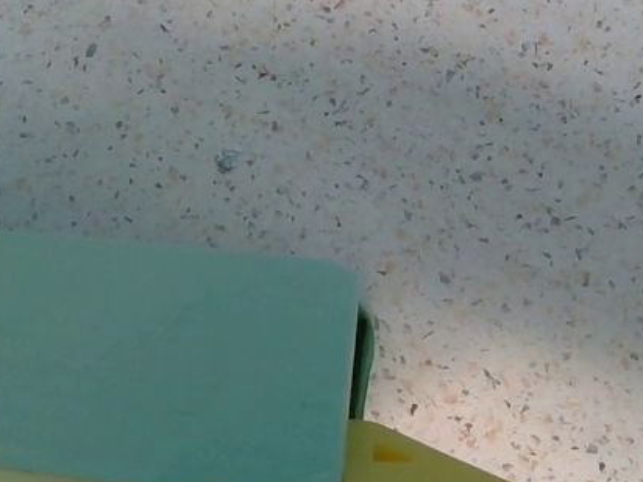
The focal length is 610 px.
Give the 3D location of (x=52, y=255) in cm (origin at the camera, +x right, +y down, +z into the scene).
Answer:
(-4.2, 0.2, 9.6)

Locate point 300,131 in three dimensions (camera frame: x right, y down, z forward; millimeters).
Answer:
(-7, -37, 205)

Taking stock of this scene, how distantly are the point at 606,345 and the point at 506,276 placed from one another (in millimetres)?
37

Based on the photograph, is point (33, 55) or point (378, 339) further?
point (33, 55)

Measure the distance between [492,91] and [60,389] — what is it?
168 millimetres

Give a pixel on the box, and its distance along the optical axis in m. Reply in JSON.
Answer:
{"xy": [95, 348], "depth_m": 0.084}

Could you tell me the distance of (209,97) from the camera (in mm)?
209

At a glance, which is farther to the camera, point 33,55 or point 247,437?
point 33,55

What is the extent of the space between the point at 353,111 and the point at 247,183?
4.3cm

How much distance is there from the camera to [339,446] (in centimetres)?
7.5

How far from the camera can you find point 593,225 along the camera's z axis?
0.640 ft

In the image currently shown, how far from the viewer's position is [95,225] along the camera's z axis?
206 millimetres

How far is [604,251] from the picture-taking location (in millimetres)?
194

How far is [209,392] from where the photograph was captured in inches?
3.13

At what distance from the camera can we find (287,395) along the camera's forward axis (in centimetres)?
8.0

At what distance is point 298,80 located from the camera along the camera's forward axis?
0.208m

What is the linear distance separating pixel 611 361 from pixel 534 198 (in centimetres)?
5.6

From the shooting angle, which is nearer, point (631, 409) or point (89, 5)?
point (631, 409)
